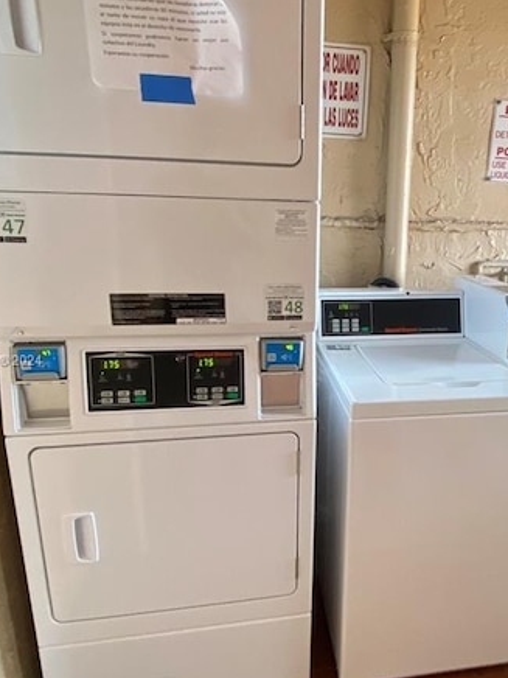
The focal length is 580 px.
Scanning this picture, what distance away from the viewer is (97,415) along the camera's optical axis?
4.59ft

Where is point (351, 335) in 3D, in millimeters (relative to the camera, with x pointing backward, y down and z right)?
(-1961, -11, 347)

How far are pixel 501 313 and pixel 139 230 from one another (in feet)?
3.76

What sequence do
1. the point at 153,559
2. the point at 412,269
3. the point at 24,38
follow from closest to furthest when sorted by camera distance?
the point at 24,38 → the point at 153,559 → the point at 412,269

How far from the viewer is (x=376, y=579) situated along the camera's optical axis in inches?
62.0

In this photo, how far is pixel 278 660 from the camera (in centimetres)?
161

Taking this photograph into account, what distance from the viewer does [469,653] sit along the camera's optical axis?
167 cm

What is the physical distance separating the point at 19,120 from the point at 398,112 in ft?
4.29

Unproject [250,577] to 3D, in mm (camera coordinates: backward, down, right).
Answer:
(-1536, 642, 0)

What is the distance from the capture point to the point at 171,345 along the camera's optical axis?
1.39 metres

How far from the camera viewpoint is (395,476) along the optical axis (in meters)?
1.49

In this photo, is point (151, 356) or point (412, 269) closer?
point (151, 356)

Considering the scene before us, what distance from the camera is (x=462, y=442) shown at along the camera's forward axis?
1475 millimetres

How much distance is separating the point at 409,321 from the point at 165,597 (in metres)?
1.17

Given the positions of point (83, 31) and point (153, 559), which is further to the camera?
point (153, 559)

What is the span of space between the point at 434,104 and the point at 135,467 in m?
1.63

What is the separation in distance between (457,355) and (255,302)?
836 millimetres

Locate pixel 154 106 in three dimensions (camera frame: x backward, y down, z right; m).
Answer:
(-1.23, -0.47, -0.19)

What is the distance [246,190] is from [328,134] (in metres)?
0.96

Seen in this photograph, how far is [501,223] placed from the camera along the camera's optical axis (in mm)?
2200

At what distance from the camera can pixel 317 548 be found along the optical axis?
2.01 m

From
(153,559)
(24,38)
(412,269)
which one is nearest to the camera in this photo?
(24,38)

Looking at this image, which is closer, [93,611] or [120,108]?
[120,108]
